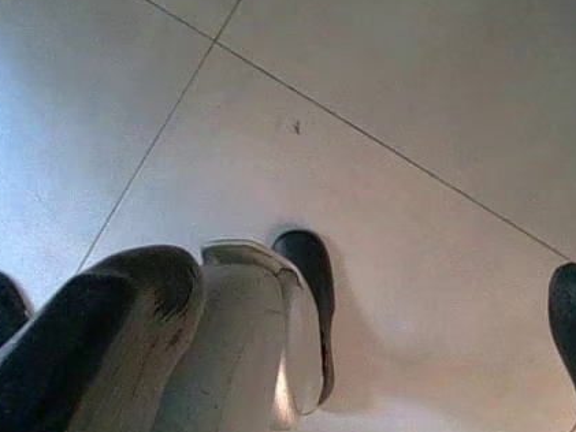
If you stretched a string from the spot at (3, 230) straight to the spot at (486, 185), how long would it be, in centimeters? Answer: approximately 55.5 centimeters
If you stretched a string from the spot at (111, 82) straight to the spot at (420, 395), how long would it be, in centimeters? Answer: approximately 50.3 centimeters
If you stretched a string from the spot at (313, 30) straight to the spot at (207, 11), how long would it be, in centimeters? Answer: approximately 12.0 centimeters
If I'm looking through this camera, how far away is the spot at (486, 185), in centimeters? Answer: approximately 62.0 centimeters
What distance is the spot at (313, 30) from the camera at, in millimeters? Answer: approximately 622 millimeters
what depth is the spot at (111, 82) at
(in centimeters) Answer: approximately 64.2 centimeters
